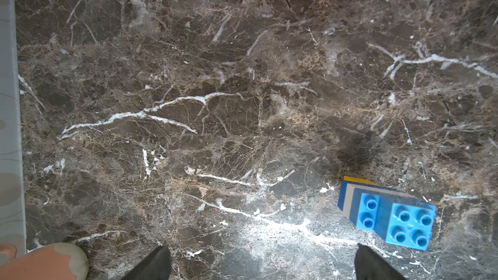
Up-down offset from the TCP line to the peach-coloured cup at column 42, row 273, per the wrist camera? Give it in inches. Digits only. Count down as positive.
6.5
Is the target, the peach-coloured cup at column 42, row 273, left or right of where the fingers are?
left
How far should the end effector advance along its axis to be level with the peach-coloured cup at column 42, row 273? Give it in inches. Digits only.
3.7
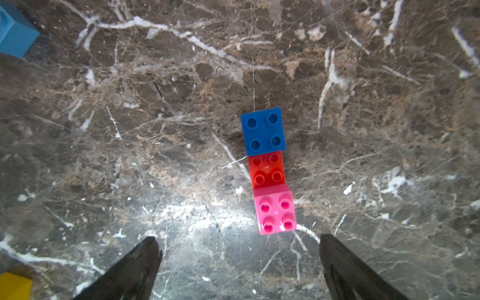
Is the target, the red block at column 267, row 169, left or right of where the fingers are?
right
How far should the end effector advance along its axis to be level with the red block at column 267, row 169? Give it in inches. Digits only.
2.7
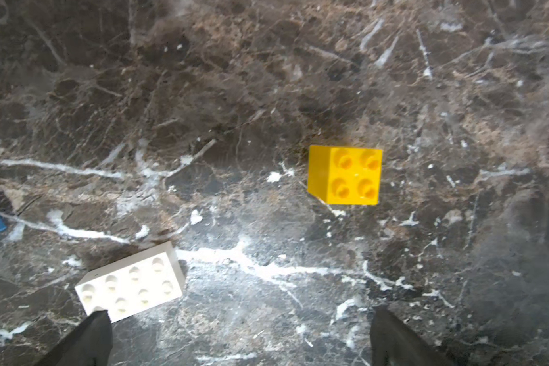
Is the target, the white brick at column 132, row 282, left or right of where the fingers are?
left
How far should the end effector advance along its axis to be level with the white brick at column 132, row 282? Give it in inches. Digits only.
2.6
